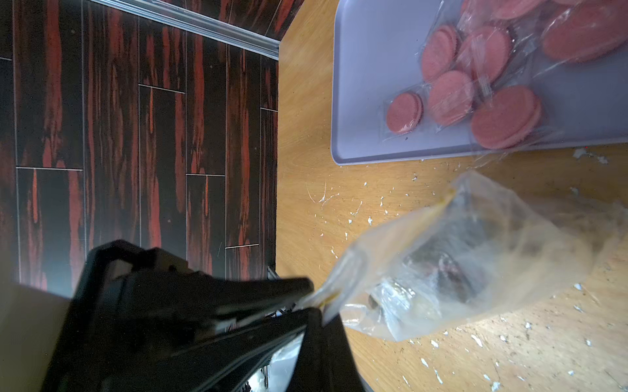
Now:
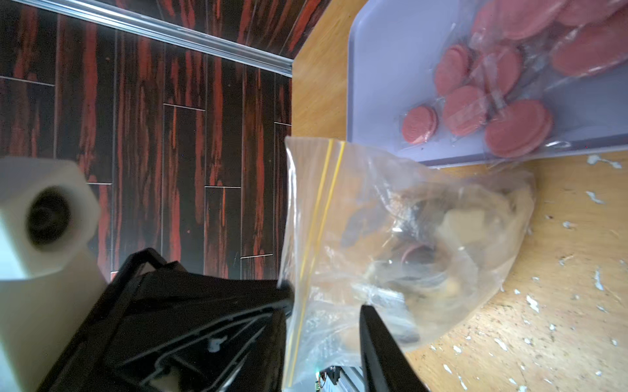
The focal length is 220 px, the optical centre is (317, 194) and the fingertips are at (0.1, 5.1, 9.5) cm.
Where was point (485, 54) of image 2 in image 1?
[473, 35]
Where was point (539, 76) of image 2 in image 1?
[528, 61]
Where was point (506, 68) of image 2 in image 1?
[495, 51]
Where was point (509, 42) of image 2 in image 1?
[499, 22]
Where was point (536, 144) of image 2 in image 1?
[525, 135]
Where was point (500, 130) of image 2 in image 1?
[487, 120]
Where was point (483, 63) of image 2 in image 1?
[471, 45]
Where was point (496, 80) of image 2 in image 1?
[483, 65]
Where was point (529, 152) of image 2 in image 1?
[517, 143]
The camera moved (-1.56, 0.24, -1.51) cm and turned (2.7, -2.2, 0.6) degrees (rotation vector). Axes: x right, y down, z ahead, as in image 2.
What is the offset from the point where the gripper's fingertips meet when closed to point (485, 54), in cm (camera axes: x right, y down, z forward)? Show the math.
In image 1: (473, 35)
Lens distortion: small
With the camera's turn undone = (473, 35) rotated by (-2.7, 2.2, -0.6) degrees = (479, 45)
Parallax in y = 45 - 54 = -9 px, too small to triangulate
Estimated depth: about 20.0 cm
Right of the camera: about 15.3 cm
Down from the camera: about -12.0 cm
Offset = (right, down, depth) - fingertips = (15.3, -12.0, 20.0) - (0.1, 5.1, 9.5) = (15.2, -17.1, 10.5) cm
Would the fingertips close on that exact spot? no
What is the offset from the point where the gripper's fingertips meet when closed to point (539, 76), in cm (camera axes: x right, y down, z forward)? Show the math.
In image 1: (528, 61)
Lens distortion: small
With the camera's turn undone = (528, 61) rotated by (-2.7, 2.2, -0.6) degrees = (537, 68)
Parallax in y = 68 - 76 = -8 px, too small to triangulate
Estimated depth: about 17.4 cm
Right of the camera: about 17.6 cm
Down from the camera: about -8.8 cm
Offset = (right, down, depth) - fingertips = (17.6, -8.8, 17.4) - (0.1, 5.1, 9.5) = (17.5, -13.9, 7.9) cm
Would the fingertips close on that exact spot? no
